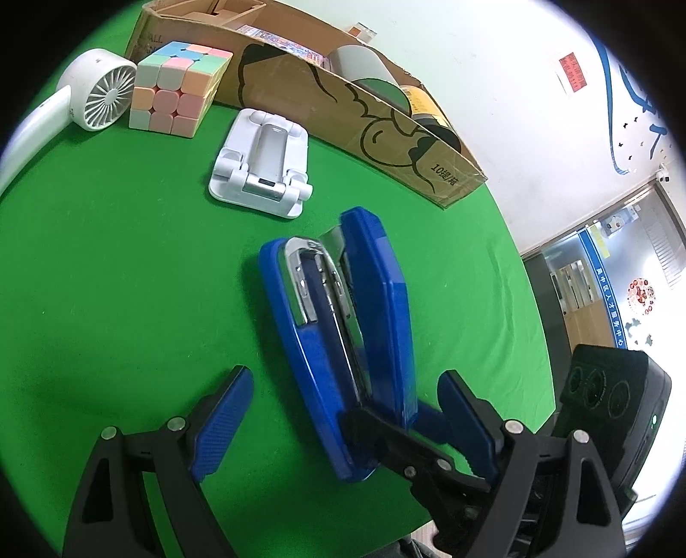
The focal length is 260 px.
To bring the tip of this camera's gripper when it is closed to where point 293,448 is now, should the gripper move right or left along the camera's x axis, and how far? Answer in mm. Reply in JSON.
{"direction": "left", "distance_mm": 25}

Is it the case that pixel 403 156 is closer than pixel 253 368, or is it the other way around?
pixel 253 368

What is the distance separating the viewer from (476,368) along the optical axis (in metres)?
0.237

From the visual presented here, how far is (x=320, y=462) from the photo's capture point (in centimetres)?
11.8

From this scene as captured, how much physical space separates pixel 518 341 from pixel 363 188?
330 mm

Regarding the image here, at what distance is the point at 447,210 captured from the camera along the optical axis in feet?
1.100

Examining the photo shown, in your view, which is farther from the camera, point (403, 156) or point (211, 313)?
point (403, 156)

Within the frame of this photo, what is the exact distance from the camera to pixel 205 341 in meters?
0.108

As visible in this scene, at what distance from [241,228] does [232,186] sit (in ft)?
0.082

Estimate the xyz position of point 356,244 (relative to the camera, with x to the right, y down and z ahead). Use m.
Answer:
(0.005, -0.022, 0.113)

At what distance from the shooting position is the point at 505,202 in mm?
1414

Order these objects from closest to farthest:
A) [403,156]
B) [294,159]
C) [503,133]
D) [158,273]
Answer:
[158,273]
[294,159]
[403,156]
[503,133]

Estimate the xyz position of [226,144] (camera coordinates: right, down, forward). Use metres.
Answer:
(-0.076, -0.098, 0.138)

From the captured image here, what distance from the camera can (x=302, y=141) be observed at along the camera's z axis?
0.585 ft

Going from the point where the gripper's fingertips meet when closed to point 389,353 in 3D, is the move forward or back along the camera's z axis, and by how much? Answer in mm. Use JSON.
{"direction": "back", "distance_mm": 25}

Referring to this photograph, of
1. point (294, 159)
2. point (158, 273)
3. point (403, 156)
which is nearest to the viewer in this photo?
point (158, 273)

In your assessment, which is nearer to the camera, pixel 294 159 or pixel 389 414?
pixel 389 414

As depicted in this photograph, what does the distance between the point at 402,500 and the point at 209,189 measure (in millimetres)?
229

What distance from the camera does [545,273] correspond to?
1.845 metres

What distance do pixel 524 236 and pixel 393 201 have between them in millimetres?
2088

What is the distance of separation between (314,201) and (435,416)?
16.4cm

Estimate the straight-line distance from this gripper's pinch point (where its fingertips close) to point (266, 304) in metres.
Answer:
0.051

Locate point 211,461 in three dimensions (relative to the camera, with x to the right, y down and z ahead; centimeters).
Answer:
(-4.3, 5.3, 6.5)

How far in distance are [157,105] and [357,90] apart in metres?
0.148

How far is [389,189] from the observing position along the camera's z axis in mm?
256

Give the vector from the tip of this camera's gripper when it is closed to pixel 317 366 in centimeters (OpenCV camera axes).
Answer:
(-1.2, -0.5, -1.9)

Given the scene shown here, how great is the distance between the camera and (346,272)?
0.120 m
